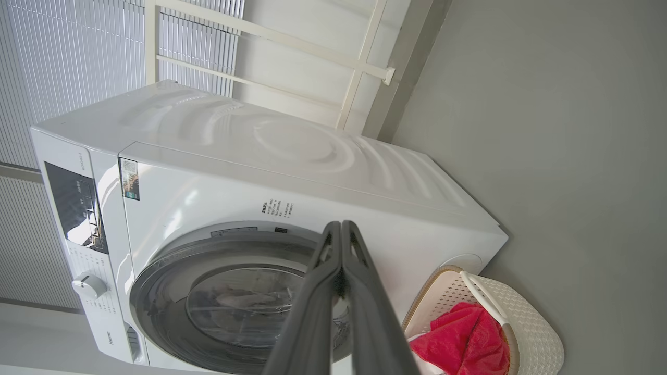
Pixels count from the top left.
Input: Can you tell how far the dial is from the camera?
Output: Depth: 46.6 cm.
Input: Is the dial's width bigger than 2 cm? Answer yes or no.
Output: Yes
